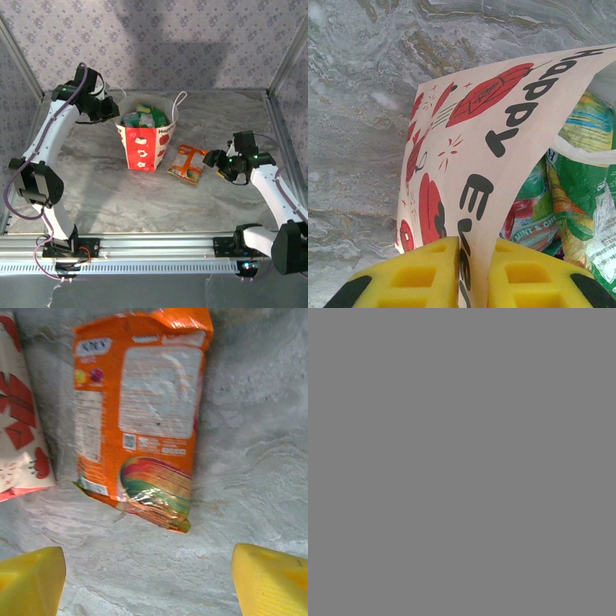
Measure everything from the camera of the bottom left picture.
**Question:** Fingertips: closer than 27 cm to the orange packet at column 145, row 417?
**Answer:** yes

